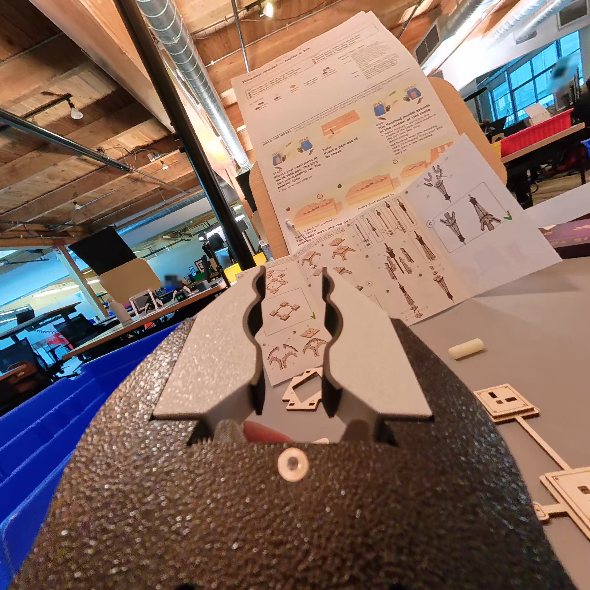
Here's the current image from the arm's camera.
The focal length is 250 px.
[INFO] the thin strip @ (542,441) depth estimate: 13.2 cm.
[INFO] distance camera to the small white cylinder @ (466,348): 21.2 cm.
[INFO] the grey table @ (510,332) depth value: 22.0 cm.
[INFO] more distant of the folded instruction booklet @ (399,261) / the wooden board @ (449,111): The wooden board.
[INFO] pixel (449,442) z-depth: 5.7 cm.
